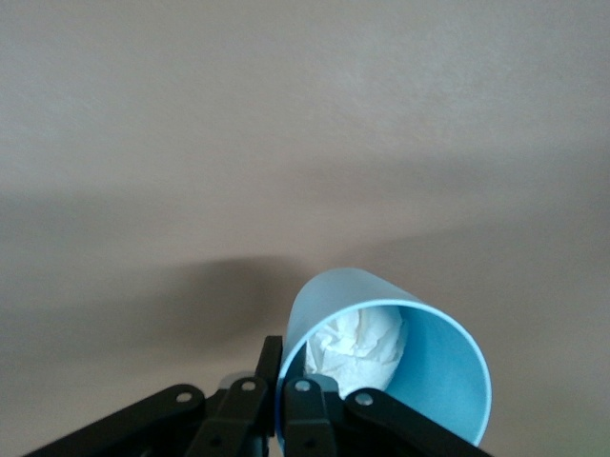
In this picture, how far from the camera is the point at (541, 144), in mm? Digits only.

275

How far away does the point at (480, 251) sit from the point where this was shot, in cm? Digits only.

28.9

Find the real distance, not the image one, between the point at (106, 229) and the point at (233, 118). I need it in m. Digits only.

0.109

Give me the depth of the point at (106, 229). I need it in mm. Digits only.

237

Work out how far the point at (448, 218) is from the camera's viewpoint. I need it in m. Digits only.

0.277

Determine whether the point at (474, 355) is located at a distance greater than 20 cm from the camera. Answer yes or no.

no

